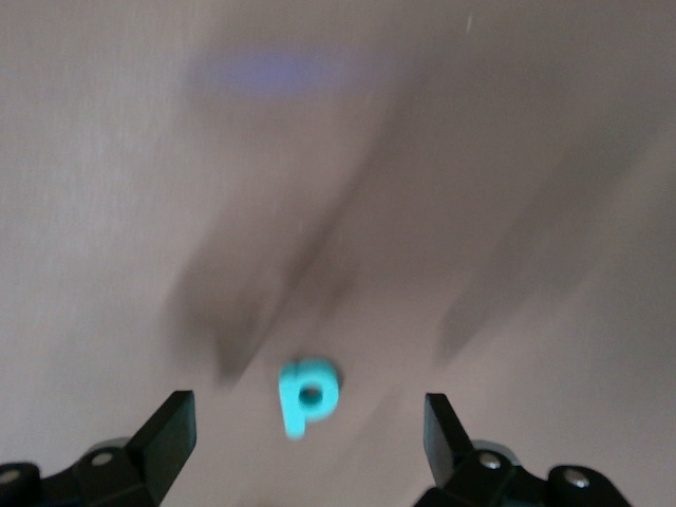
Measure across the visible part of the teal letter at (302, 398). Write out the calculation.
Physical size: about 2.4 cm
Endpoints: (281, 402), (338, 394)
Size in pixels = sqrt((338 - 281)^2 + (402 - 394)^2) = 58 px
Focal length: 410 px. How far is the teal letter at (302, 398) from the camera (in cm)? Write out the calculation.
Distance = focal length * physical size / size in pixels = 410 * 2.4 / 58 = 17.0 cm
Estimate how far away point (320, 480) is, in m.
0.200
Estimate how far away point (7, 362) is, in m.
0.157
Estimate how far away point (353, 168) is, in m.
0.148
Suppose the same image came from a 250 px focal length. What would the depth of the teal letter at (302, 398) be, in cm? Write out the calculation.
Distance = focal length * physical size / size in pixels = 250 * 2.4 / 58 = 10.3 cm
